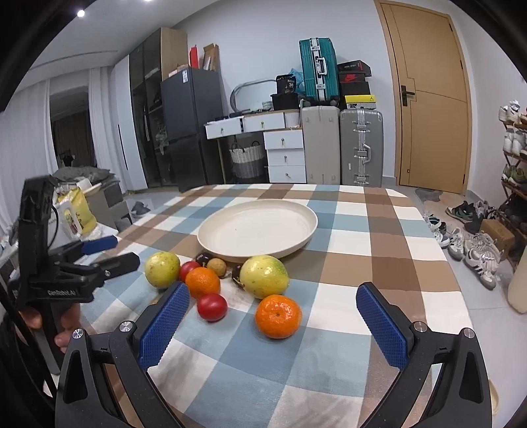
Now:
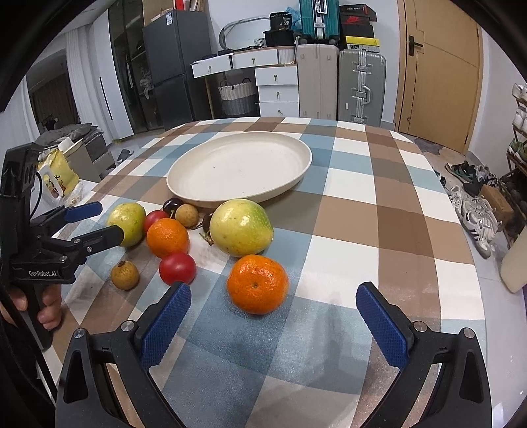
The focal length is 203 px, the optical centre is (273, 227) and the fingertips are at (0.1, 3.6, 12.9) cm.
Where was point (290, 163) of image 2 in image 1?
[299, 227]
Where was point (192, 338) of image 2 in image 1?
[223, 359]
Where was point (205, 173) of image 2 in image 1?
[229, 233]
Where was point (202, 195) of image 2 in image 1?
[228, 251]
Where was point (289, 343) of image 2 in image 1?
[303, 360]
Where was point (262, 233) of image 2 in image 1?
[281, 279]
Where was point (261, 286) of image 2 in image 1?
[282, 315]
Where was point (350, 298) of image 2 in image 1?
[352, 326]
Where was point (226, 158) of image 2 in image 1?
[245, 222]
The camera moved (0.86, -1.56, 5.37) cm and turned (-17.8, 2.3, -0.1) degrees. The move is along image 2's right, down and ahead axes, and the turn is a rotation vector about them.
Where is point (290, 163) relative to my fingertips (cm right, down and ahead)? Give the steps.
Same point in image 1: (299, 227)
Lens distortion: small
Corrected for the turn = (299, 227) rotated by (17.8, -2.3, 0.1) degrees = (292, 162)
Disparity in x = 292 - 290 = 2 px, too small to triangulate
Depth ~ 27.7 cm
Right of the camera ~ 2.4 cm
Down from the camera ~ -9.2 cm
Offset = (right, down, depth) - fingertips = (2.4, -9.2, 27.7) - (0.1, 3.6, 12.9) = (2.3, -12.8, 14.8) cm
Between the fingers? no
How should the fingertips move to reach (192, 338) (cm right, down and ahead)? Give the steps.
Same point in image 1: (223, 359)
Lens distortion: too large to triangulate
Depth ~ 13.1 cm
Right of the camera ~ -6.2 cm
Down from the camera ~ 8.5 cm
Offset = (right, down, depth) - fingertips = (-6.2, 8.5, 13.1) - (0.1, 3.6, 12.9) = (-6.3, 4.9, 0.2) cm
Between the fingers? no
